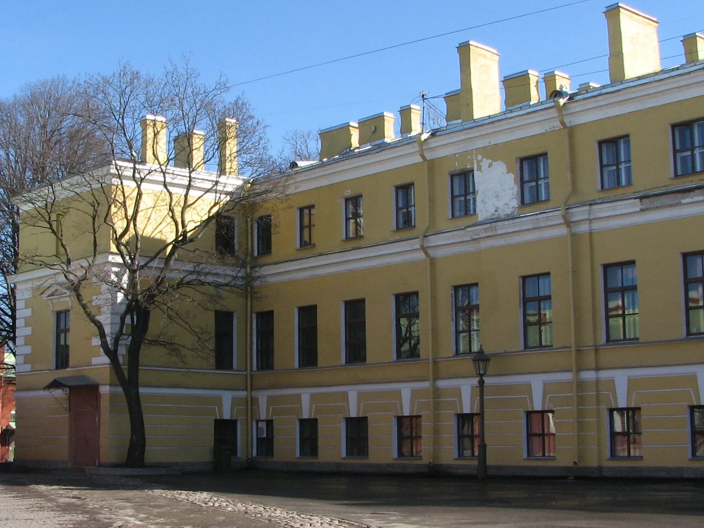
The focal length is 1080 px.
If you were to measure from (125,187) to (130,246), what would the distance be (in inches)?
73.8

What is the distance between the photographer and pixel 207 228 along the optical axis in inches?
1402

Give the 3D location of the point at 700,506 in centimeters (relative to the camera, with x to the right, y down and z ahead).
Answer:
(553, 386, 1761)

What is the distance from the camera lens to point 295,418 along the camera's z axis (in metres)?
34.7

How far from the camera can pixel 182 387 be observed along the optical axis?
3447cm

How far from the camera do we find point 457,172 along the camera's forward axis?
30.7 m

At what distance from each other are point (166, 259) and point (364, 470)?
862cm

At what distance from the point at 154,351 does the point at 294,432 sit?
517cm

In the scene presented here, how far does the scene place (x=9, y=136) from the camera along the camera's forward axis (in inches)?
1624

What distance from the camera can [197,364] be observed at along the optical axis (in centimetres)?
3503

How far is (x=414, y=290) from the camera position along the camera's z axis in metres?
31.4

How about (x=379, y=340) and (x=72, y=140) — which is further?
(x=72, y=140)

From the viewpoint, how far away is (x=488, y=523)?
1550cm

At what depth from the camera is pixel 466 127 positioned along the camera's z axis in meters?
30.2

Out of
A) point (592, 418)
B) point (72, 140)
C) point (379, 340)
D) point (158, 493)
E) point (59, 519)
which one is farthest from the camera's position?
point (72, 140)

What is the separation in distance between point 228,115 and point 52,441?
1209 centimetres

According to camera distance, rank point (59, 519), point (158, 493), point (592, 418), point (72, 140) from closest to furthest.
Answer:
point (59, 519) → point (158, 493) → point (592, 418) → point (72, 140)

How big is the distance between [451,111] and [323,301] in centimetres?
710

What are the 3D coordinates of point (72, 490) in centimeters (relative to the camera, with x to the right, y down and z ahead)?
(-619, 504, 2372)

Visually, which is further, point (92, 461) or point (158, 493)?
point (92, 461)

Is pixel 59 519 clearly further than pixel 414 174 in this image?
No

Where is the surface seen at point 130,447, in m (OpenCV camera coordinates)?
(-6.62, 5.48, 32.07)

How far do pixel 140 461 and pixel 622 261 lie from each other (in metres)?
14.9
